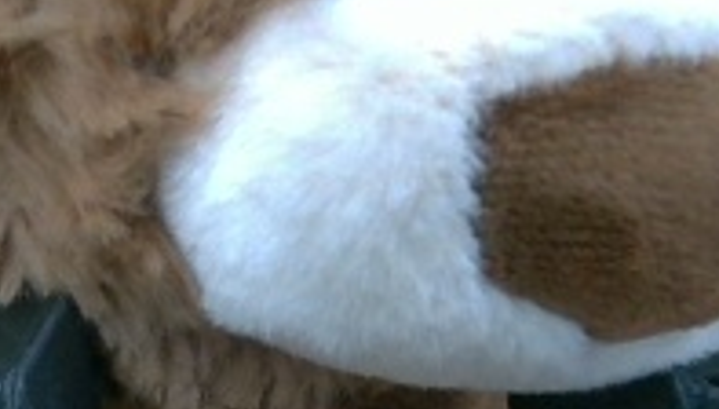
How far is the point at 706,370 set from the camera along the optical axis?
0.077 meters

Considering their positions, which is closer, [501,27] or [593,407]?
[501,27]

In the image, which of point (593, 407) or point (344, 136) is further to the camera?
point (593, 407)

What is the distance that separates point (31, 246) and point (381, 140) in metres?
0.037

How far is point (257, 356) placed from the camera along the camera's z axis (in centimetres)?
8.0

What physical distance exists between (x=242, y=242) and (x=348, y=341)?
1.3 centimetres

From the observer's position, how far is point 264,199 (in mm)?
67

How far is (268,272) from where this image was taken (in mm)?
69

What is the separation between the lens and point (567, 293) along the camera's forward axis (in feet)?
0.213

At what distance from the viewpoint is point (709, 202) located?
0.065 meters

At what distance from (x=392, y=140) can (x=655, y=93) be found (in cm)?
2.0

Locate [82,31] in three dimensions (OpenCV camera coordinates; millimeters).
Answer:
(-25, -15, 69)

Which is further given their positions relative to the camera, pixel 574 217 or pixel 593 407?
pixel 593 407

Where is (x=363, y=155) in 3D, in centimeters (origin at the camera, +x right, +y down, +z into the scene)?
(0.0, -0.4, 6.5)

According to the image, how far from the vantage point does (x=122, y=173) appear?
0.071m

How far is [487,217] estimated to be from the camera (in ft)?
0.213

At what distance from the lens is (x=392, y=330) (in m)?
0.069

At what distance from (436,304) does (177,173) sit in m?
0.025

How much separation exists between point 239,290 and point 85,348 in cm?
2.2

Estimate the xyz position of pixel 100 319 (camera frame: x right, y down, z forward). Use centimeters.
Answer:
(-2.7, 1.2, 7.9)

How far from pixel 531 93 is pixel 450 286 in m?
0.016
